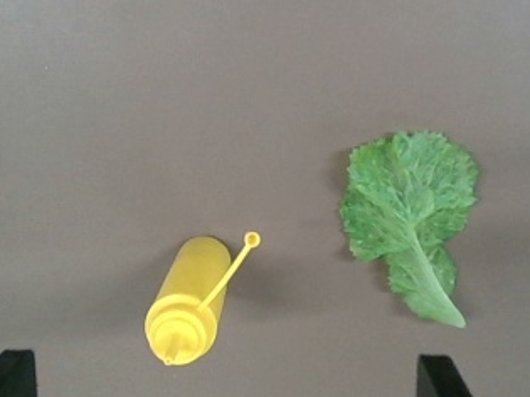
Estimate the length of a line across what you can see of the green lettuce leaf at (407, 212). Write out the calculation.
Actual span: about 13.8 cm
Edges: (399, 294), (415, 134)
Apparent span = sqrt((415 - 399)^2 + (294 - 134)^2) = 161 px
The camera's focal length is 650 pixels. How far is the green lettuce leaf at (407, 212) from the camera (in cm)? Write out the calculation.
Depth = focal length * actual span / apparent span = 650 * 13.8 / 161 = 55.7 cm
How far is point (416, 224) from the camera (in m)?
0.542
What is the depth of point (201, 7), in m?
0.536
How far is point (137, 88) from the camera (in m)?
0.545
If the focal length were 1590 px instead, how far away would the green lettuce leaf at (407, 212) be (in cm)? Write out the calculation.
Depth = focal length * actual span / apparent span = 1590 * 13.8 / 161 = 136.3 cm
